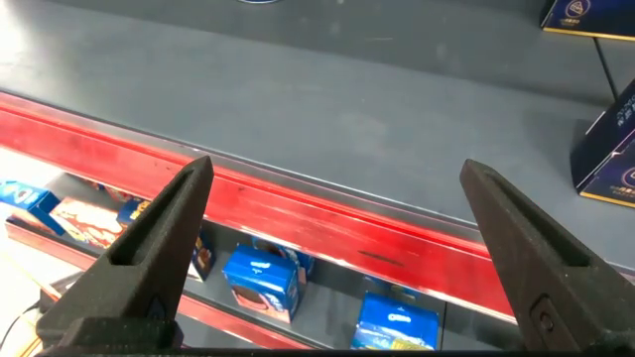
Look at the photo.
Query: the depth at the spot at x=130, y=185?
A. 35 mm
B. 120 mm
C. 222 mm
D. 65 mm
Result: C. 222 mm
